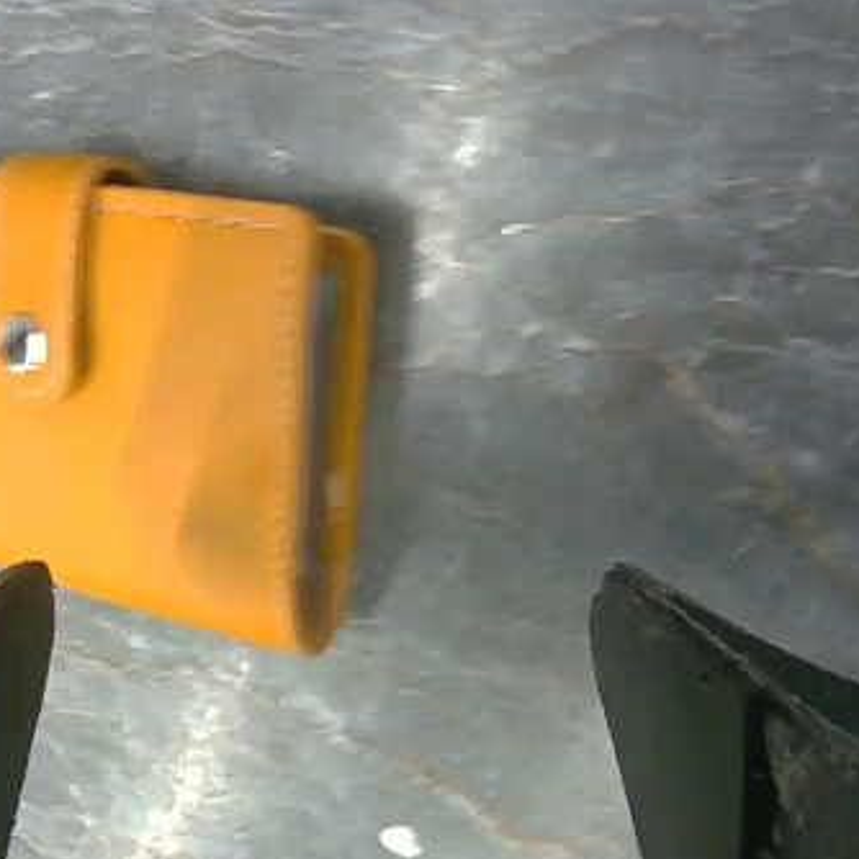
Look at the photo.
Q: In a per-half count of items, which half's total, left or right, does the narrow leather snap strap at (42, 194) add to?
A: left
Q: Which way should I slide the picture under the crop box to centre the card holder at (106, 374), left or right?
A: right
